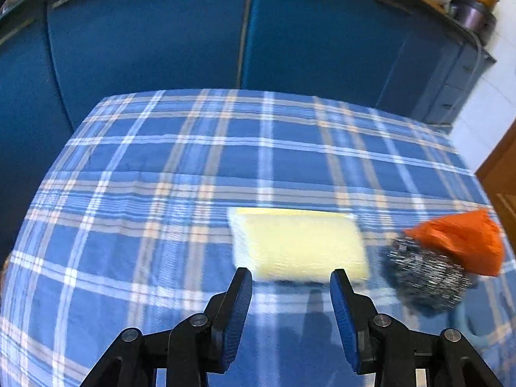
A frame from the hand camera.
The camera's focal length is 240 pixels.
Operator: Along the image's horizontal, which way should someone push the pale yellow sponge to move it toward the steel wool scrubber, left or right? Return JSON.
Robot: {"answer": "right"}
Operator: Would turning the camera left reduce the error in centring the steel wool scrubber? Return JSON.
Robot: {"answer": "no"}
